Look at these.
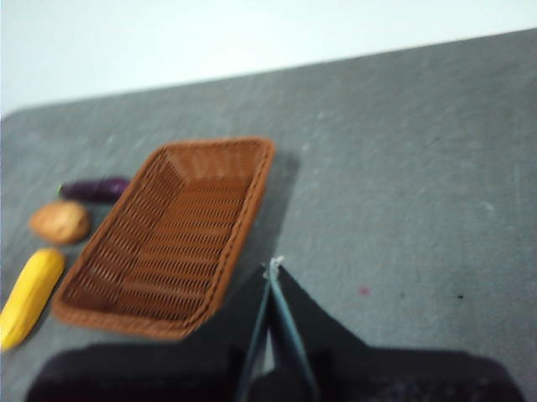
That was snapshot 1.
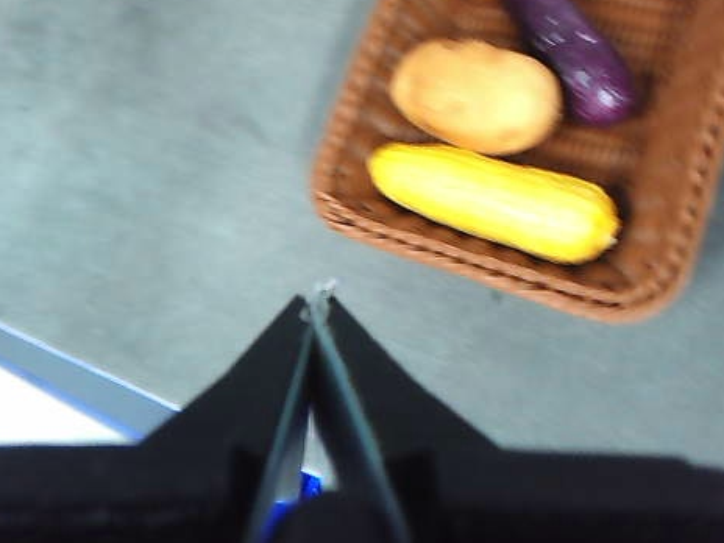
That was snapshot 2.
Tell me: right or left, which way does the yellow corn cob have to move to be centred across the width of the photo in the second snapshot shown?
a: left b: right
a
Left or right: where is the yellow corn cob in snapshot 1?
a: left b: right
a
